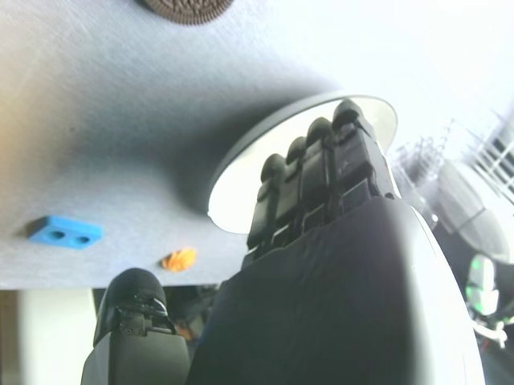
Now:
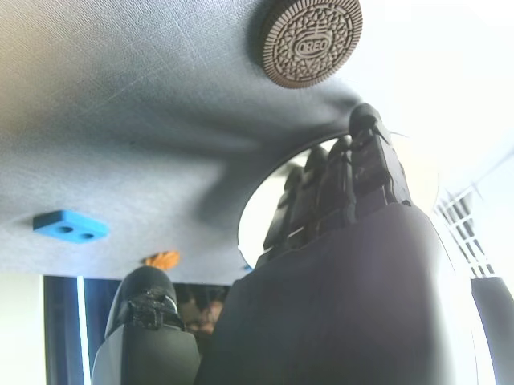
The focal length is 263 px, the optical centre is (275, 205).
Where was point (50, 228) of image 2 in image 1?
[42, 235]
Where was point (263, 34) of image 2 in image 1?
out of view
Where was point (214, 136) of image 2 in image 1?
[152, 106]
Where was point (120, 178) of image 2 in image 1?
[82, 172]
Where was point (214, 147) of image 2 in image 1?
[159, 119]
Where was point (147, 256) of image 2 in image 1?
[162, 257]
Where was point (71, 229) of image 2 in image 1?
[63, 234]
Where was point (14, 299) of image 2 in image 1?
[71, 323]
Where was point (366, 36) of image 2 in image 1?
out of view
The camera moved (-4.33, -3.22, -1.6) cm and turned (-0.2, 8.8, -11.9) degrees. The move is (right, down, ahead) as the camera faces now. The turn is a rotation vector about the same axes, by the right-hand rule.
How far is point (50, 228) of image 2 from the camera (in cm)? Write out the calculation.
Same point in image 1: (42, 235)
Lens distortion: small
Corrected for the turn = (42, 235) rotated by (0.2, -8.8, 11.9) degrees = (-43, 177)
Parallax in x = -43 - 50 = -93 px
Pixels from centre = -43 - 275 = -318 px
Depth = (focal length · move right - pixels from centre · move ahead) / parallax = (263 · (-4.33) - (-318) · (-1.6)) / (-93) = (-1138.79 - 508.8) / (-93) = -1647.59 / (-93) = 17.7 cm
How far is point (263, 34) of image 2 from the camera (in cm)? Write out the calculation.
Same point in image 1: out of view, so can't triangulate
Depth ≈ 10.3 cm
